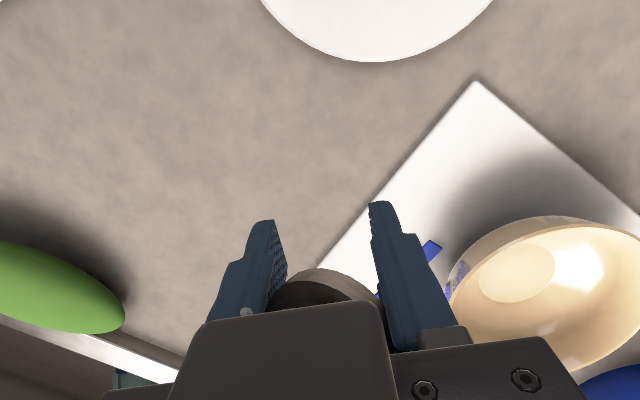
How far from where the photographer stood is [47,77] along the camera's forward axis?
0.22 meters

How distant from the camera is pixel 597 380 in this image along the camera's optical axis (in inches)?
13.98

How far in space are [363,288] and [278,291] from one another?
0.03 meters

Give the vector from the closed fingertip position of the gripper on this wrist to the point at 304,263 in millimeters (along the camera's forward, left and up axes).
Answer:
(134, 16, -39)

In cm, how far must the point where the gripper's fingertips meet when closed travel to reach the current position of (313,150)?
10.2

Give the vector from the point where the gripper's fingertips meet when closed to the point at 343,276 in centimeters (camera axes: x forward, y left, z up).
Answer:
(-5.8, -0.4, -0.6)

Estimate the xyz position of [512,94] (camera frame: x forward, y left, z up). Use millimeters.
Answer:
(226, -131, 72)

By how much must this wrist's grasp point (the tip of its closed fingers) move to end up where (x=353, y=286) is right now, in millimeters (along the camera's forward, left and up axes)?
(-61, -7, -8)

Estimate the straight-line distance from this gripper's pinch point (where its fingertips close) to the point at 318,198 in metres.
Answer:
0.11

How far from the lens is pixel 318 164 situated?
0.817ft

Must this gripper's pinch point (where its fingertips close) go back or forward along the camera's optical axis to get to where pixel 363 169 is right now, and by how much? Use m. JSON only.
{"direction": "forward", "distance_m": 0.094}

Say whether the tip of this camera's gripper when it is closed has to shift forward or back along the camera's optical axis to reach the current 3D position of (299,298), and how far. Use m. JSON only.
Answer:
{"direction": "back", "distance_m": 0.059}

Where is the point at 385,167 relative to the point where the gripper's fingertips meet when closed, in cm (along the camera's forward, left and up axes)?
(9.3, -4.7, 4.1)

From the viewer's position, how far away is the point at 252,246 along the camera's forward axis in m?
0.13

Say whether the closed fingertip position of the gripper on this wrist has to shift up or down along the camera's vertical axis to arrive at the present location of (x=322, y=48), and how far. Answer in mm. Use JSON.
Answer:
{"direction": "up", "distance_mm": 109}

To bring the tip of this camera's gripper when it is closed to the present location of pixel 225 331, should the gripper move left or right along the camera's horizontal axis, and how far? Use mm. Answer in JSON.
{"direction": "left", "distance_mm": 18}

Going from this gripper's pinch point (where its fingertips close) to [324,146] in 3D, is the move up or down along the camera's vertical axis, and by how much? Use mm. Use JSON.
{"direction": "up", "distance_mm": 56}

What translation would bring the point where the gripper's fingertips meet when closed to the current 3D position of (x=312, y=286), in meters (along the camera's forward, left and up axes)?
(-0.061, 0.005, -0.008)
